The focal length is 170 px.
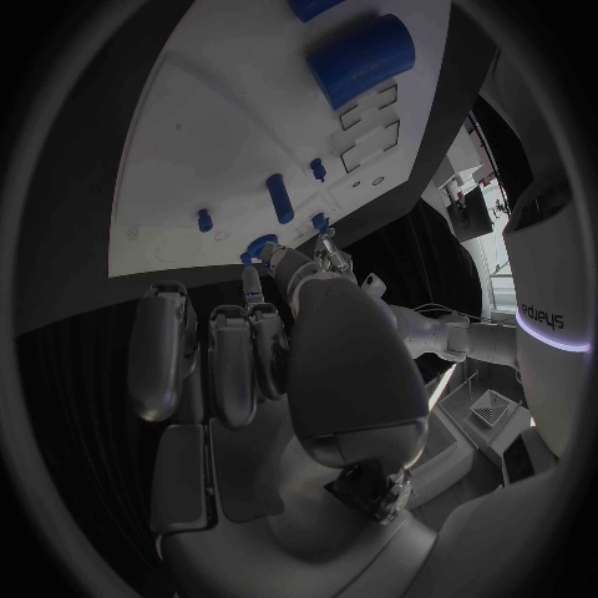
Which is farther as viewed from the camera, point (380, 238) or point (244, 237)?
point (380, 238)

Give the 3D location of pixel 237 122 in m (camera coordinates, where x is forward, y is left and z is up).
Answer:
(0.080, 0.035, 0.088)

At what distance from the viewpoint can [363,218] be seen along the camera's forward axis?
458 millimetres

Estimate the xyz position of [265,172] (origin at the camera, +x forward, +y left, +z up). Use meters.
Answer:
(0.132, 0.025, 0.090)

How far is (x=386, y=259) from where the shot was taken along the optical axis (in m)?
1.356

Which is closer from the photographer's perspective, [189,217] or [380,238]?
[189,217]

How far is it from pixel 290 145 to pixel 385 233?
151.7 cm

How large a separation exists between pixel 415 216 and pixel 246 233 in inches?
65.10

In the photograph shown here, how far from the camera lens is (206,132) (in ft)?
0.243

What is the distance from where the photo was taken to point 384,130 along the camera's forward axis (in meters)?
0.117

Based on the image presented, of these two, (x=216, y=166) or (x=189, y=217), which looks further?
(x=189, y=217)

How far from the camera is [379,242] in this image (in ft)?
4.477

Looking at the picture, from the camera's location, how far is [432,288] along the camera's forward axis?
121.9cm

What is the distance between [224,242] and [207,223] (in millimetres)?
109

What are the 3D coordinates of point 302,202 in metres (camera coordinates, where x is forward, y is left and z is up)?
(0.233, -0.012, 0.114)

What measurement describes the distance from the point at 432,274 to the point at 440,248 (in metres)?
0.216

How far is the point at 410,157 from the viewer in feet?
0.660

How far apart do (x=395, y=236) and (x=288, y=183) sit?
5.004 ft

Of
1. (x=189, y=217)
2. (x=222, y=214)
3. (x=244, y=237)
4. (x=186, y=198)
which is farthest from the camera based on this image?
(x=244, y=237)

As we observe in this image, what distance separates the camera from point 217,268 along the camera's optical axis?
0.326 meters

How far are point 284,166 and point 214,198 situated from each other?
0.068 meters

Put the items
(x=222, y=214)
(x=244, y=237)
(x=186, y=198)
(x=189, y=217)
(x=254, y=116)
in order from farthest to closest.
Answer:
(x=244, y=237), (x=222, y=214), (x=189, y=217), (x=186, y=198), (x=254, y=116)

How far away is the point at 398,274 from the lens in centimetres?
132.6
